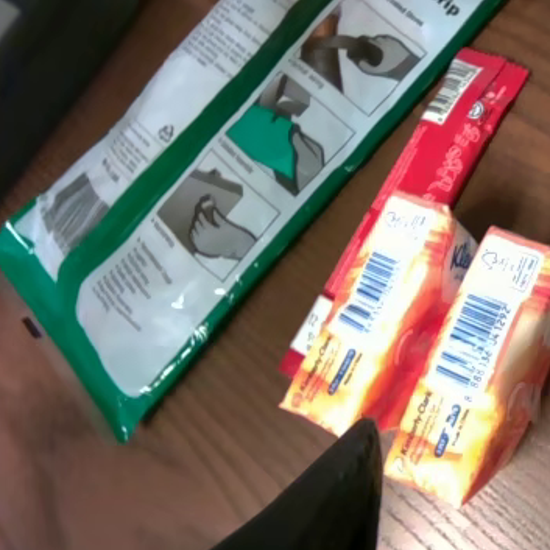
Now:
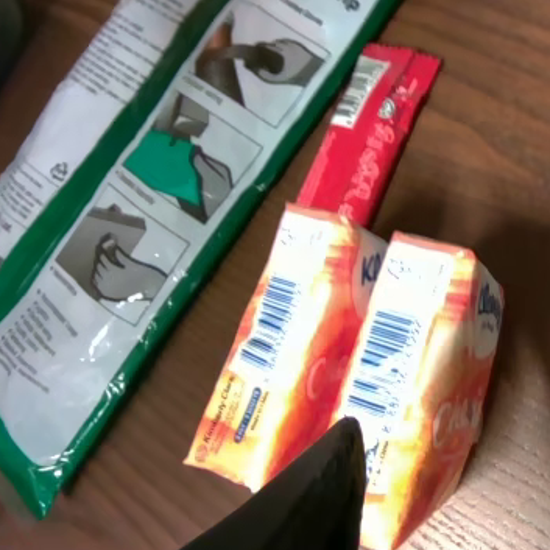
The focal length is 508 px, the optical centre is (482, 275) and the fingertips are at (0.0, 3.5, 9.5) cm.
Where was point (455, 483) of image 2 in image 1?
[508, 458]
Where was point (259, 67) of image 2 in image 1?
[360, 58]
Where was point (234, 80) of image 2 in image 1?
[336, 67]
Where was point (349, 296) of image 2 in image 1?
[440, 278]
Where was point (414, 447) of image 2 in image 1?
[490, 418]
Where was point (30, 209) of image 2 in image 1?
[137, 164]
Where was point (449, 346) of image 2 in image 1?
[531, 333]
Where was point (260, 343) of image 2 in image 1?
[358, 310]
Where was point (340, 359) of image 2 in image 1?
[421, 333]
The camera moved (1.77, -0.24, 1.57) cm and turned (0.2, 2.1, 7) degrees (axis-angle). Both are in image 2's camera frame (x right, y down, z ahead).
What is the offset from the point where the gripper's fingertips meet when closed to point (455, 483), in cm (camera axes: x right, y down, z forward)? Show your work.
Match in image 1: (508, 458)
Lens distortion: small
Without the rotation = (508, 458) rotated by (-0.2, -2.1, -7) degrees = (512, 456)
Shift in x = 512 - 455 = 57 px
Pixels from centre = 512 - 482 = 30 px
Depth = (focal length * move right - pixels from centre * move ahead) / shift = (508 * 1.77 - 30 * 1.57) / 57 = (899.16 - 47.1) / 57 = 852.06 / 57 = 14.9 cm
Right of the camera = (x - centre x) * depth / focal length = (455 - 482) * 14.9 / 508 = -0.8 cm
Down from the camera = (y - centre y) * depth / focal length = (483 - 275) * 14.9 / 508 = 6.1 cm
Offset = (right, down, depth) - fingertips = (-0.8, 6.1, 14.9) - (0.0, 3.5, 9.5) = (-0.8, 2.6, 5.4) cm
Would closing now pinch that exact spot? no
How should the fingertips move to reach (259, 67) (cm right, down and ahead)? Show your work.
Match in image 1: (360, 58)
Lens distortion: small
Without the rotation = (360, 58) rotated by (-0.2, -2.1, -7) degrees = (315, 76)
Shift in x = 315 - 259 = 56 px
Pixels from centre = 315 - 482 = -167 px
Depth = (focal length * move right - pixels from centre * move ahead) / shift = (508 * 1.77 - (-167) * 1.57) / 56 = (899.16 - (-262.19)) / 56 = 1161.35 / 56 = 20.7 cm
Right of the camera = (x - centre x) * depth / focal length = (259 - 482) * 20.7 / 508 = -9.1 cm
Down from the camera = (y - centre y) * depth / focal length = (67 - 275) * 20.7 / 508 = -8.5 cm
Offset = (right, down, depth) - fingertips = (-9.1, -8.5, 20.7) - (0.0, 3.5, 9.5) = (-9.1, -12.0, 11.2) cm
Would closing now pinch that exact spot? no
